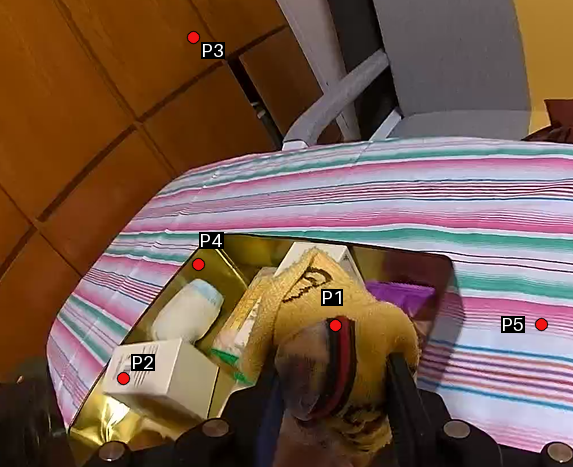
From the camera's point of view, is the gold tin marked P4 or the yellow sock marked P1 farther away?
gold tin
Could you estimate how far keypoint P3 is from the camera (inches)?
37.1
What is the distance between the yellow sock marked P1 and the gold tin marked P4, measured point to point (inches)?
11.0
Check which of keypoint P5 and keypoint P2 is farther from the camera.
keypoint P2
